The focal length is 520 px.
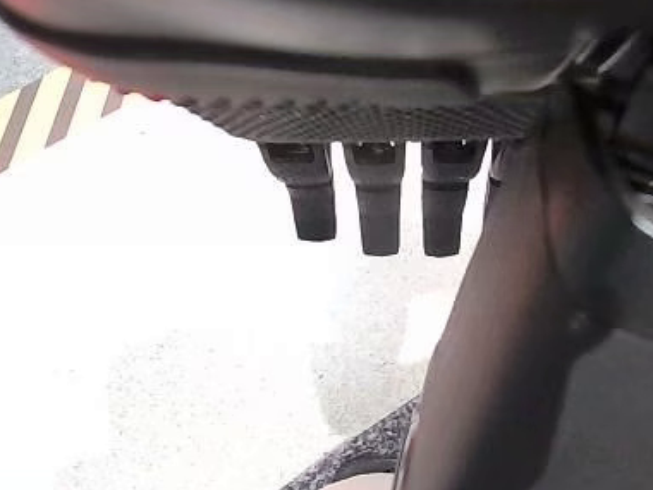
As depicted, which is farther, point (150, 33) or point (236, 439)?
point (236, 439)

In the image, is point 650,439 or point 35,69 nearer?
point 650,439

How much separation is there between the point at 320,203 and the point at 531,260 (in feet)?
0.380

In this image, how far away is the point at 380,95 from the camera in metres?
0.066

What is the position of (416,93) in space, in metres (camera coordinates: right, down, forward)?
(0.011, -0.019, 0.064)

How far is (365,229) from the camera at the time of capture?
6.85 inches

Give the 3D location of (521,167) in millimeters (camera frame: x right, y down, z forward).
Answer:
(25, -10, 63)

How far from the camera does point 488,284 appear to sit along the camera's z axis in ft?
0.218

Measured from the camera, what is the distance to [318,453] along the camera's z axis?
1.529 ft

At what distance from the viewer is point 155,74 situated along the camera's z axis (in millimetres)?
66

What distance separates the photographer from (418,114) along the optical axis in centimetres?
8.0

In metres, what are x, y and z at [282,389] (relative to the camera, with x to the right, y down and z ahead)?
(-0.039, 0.135, 0.490)

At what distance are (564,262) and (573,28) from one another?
25 mm

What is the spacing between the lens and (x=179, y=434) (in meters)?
0.488

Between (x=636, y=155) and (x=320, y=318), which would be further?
(x=320, y=318)

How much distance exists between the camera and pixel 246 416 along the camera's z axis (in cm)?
48.6

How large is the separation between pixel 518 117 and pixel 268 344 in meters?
0.452

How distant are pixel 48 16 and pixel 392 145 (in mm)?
75

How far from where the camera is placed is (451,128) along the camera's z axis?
0.085 m

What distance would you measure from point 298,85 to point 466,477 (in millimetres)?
60
